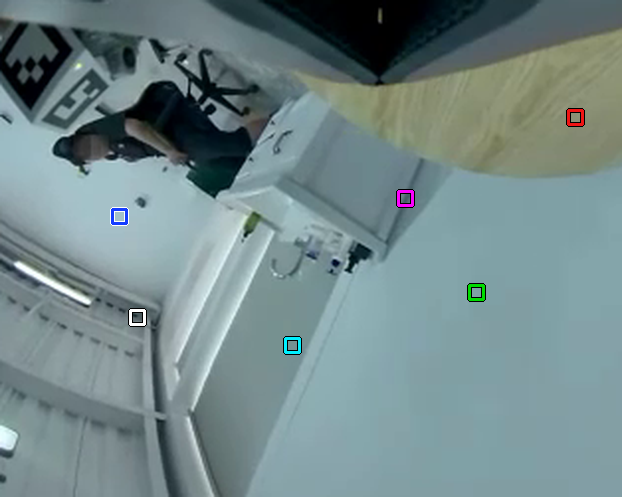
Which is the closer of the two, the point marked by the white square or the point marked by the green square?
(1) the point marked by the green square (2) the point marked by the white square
1
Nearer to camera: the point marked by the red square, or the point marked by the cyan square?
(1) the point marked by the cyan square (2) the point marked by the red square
2
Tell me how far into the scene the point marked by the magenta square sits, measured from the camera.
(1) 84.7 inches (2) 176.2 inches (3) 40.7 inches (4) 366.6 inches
3
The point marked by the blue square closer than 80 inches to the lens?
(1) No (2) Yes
1
